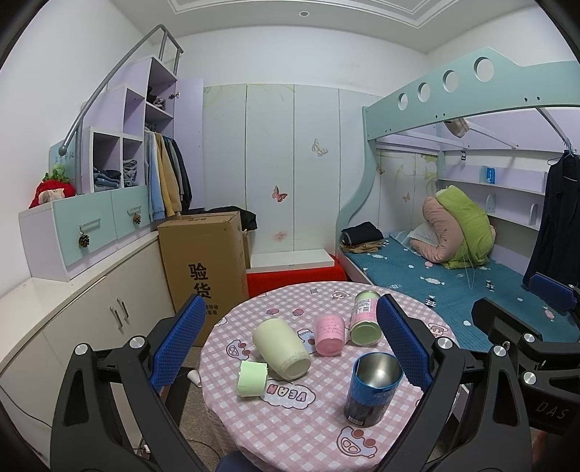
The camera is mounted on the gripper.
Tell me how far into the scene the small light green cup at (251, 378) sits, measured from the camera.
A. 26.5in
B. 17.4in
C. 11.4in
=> C.
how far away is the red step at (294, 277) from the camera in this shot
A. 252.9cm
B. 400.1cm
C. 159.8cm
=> C.
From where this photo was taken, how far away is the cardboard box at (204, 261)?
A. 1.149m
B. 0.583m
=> A.
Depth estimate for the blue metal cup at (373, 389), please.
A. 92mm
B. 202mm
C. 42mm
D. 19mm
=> B.
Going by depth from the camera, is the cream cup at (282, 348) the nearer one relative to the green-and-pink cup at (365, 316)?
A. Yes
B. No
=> A.
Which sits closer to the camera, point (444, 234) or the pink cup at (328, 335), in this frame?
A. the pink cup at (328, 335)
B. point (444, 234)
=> A.
